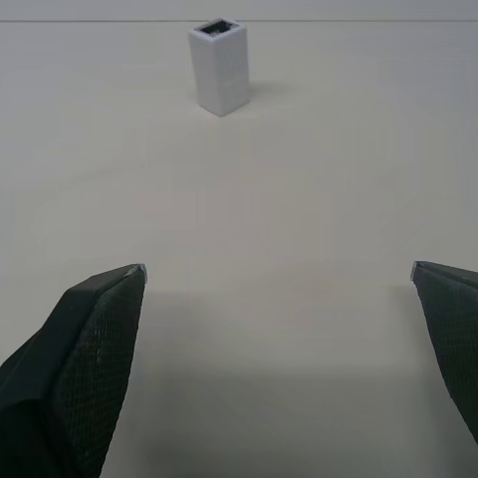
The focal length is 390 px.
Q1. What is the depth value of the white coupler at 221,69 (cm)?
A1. 15.8 cm

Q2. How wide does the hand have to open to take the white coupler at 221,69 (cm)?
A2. 2.4 cm

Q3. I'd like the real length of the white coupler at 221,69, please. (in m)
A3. 0.038 m

